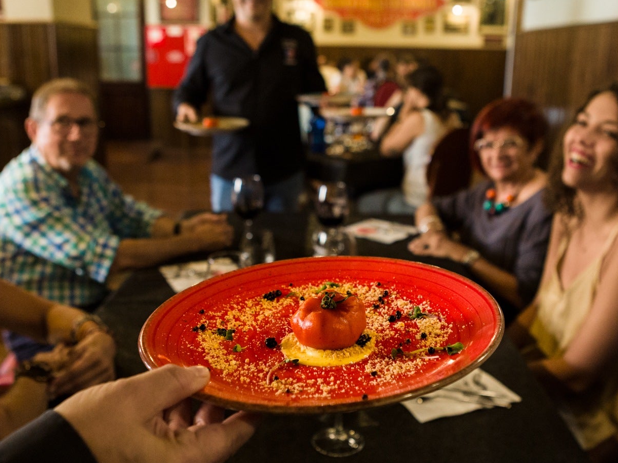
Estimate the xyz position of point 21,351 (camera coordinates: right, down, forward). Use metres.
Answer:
(-0.94, 0.40, 2.06)

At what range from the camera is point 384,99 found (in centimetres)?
773

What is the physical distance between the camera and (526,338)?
2.05 metres

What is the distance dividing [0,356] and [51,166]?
1.51 m

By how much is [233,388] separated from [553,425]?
0.72 meters

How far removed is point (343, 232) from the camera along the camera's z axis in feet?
6.52

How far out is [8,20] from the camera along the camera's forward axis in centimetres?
504

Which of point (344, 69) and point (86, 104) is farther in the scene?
point (344, 69)

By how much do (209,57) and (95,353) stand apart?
232 centimetres

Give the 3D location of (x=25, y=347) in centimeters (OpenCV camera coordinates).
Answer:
(-93, 38, 206)

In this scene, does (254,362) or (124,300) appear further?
(124,300)

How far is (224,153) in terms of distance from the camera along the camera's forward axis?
3320mm

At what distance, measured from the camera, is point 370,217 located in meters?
2.68

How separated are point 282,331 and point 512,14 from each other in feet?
43.1

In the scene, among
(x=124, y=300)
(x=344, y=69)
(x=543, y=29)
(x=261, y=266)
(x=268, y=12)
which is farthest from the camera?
(x=344, y=69)

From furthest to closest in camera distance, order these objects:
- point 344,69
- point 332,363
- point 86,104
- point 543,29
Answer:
point 344,69 → point 543,29 → point 86,104 → point 332,363

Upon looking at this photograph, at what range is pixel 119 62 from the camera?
10.8 metres

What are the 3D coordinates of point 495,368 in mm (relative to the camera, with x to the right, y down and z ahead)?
(413, 303, 1355)

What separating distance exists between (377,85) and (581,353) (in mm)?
7454

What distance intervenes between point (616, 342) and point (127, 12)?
1056cm

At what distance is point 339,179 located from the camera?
13.6 ft

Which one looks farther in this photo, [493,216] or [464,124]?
[464,124]

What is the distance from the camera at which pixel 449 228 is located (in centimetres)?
280
